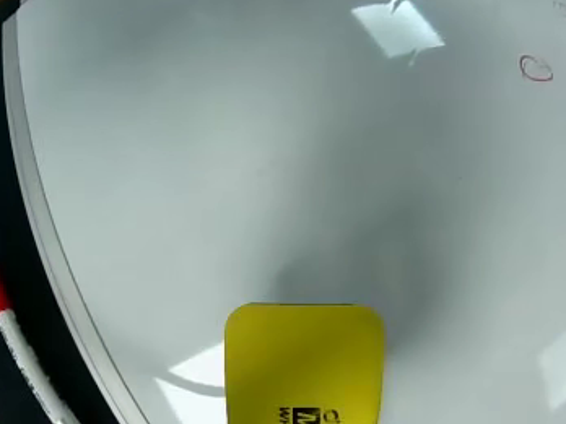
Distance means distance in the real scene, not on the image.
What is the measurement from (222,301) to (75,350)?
9.8 cm

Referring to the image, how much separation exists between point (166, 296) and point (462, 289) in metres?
0.16

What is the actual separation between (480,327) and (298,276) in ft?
0.35

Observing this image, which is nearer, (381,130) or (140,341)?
(140,341)

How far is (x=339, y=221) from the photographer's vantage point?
0.17 metres

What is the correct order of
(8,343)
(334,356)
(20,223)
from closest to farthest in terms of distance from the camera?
(334,356) < (8,343) < (20,223)

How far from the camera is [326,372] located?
8.6cm

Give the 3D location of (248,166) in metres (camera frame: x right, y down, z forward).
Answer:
(-0.018, -0.024, 0.178)

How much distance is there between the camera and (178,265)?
168mm

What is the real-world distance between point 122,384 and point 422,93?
0.24m

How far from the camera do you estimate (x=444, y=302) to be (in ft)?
0.54

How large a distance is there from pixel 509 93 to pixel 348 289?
179 mm

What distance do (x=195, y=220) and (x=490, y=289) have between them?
16.6 centimetres

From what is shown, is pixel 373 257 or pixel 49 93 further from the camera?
pixel 49 93

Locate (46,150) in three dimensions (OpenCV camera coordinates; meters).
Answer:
(-0.153, -0.050, 0.185)

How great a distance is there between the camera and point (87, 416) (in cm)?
15.5

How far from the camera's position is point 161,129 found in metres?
0.18

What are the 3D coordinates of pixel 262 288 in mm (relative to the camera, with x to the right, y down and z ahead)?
(-10, 37, 166)

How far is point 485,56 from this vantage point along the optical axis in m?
0.20

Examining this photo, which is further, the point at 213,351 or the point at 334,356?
the point at 213,351

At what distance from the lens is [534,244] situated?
0.17 meters

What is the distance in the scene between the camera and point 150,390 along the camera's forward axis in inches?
6.09

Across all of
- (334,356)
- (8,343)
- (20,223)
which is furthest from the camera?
(20,223)
